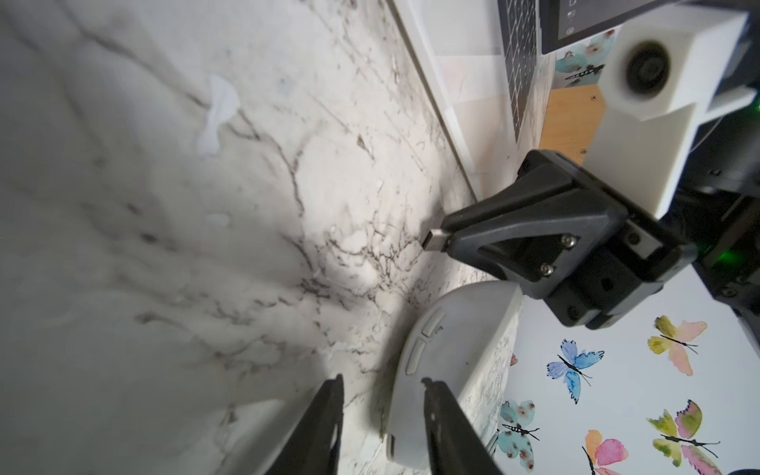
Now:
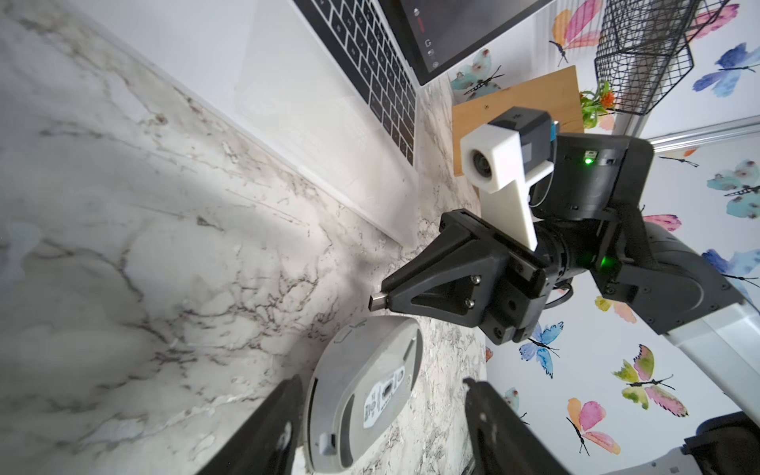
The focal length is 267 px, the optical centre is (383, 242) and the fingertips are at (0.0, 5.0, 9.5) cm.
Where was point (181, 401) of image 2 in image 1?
[311, 337]
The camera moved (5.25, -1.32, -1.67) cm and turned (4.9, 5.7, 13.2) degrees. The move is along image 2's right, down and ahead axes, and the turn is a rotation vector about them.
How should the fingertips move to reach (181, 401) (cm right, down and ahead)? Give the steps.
Same point in image 1: (311, 337)
Lens distortion: small
With the camera's turn undone = (311, 337) rotated by (-4.9, -5.7, -13.2) degrees = (307, 385)
Disparity in x = 307 - 181 = 126 px
Pixels from centre = 307 - 383 = -76 px
Depth = (focal length * move right - pixels from centre * move ahead) / disparity = (267 * 5.25 - (-76) * (-1.67)) / 126 = (1401.75 - 126.92) / 126 = 1274.83 / 126 = 10.1 cm
Right of the camera ≈ -7.7 cm
Down from the camera ≈ 5.6 cm
From the fingertips = (right, down, depth) - fingertips = (-7.7, 5.6, 10.1) - (0.0, 5.0, 9.5) = (-7.7, 0.6, 0.6) cm
Between the fingers? no
